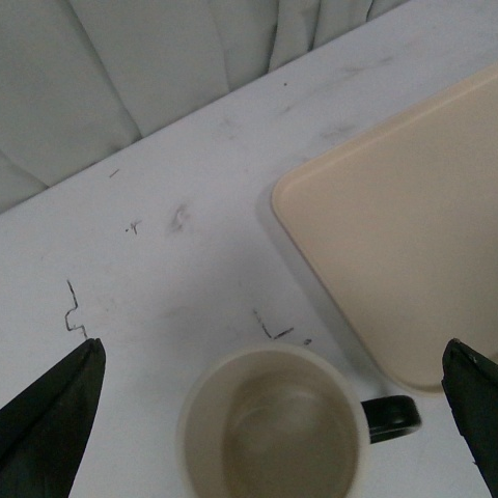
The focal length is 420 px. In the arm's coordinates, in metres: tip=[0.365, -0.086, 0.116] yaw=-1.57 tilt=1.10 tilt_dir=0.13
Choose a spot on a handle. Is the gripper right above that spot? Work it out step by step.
Handle: at (392, 415)
Where the gripper would land: (312, 450)
Error right in the image ≈ 0.044 m
Error up in the image ≈ 0.006 m
Image right, in the arm's axes = (cos(yaw), sin(yaw)) = (cos(-1.57), sin(-1.57)) = (0.001, -1.000)
Image up, in the arm's axes = (-sin(yaw), cos(yaw)) = (1.000, 0.001)
Move = error right × image right + error up × image up = 0.044 × (0.001, -1.000) + 0.006 × (1.000, 0.001) = (0.006, -0.044) m
Target = tip + move = (0.365, -0.086) + (0.006, -0.044) = (0.371, -0.130) m
Length of the move = √(0.006² + (-0.044)²) = 0.044 m
Lined up (within 0.02 m)? 0.044 ≥ 0.02, so no
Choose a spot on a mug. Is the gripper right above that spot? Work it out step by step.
Mug: at (275, 436)
Where the gripper would land: (312, 450)
Error right in the image ≈ -0.024 m
Error up in the image ≈ 0.009 m
Image right, in the arm's axes = (cos(yaw), sin(yaw)) = (cos(-1.57), sin(-1.57)) = (0.001, -1.000)
Image up, in the arm's axes = (-sin(yaw), cos(yaw)) = (1.000, 0.001)
Move = error right × image right + error up × image up = -0.024 × (0.001, -1.000) + 0.009 × (1.000, 0.001) = (0.009, 0.024) m
Target = tip + move = (0.365, -0.086) + (0.009, 0.024) = (0.374, -0.062) m
Length of the move = √(0.009² + 0.024²) = 0.026 m
Lined up (within 0.02 m)? 0.026 ≥ 0.02, so no
